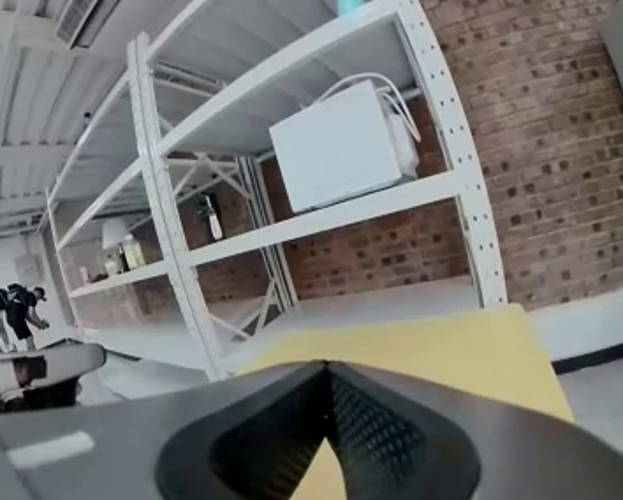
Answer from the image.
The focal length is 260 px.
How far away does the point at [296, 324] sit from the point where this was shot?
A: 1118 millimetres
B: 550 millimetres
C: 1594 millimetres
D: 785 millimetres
A
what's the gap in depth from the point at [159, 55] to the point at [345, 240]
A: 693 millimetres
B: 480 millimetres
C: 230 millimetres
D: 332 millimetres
B
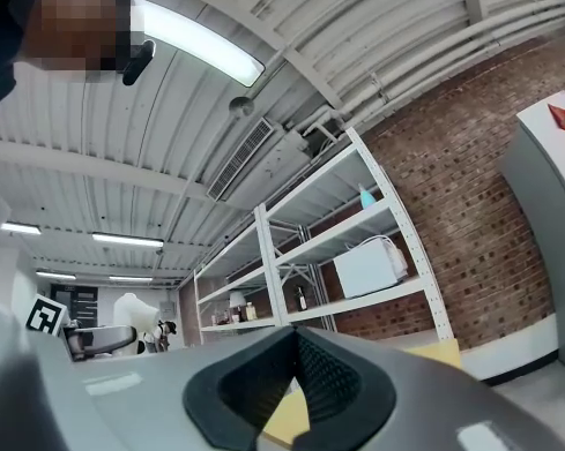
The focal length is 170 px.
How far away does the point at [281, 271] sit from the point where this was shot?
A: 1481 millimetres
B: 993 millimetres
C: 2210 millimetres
A
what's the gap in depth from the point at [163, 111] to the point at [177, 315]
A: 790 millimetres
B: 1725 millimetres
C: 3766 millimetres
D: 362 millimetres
C
